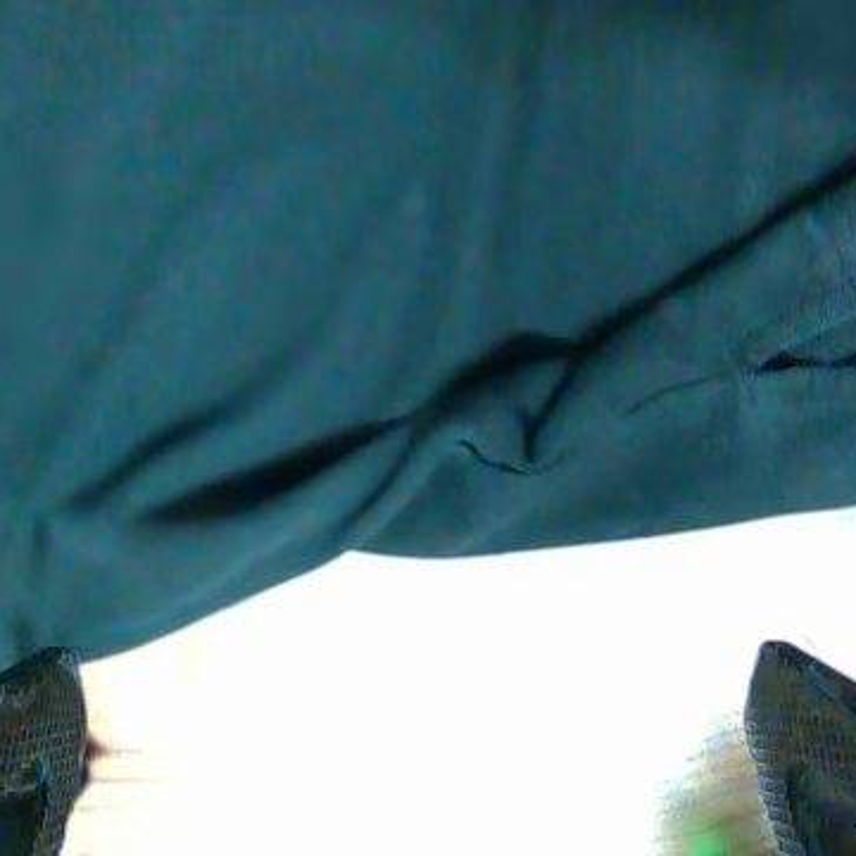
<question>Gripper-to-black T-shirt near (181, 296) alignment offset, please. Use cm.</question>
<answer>left 7.9 centimetres, up 0.2 centimetres</answer>
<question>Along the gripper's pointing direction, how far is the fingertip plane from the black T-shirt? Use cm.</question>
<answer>18.5 centimetres</answer>
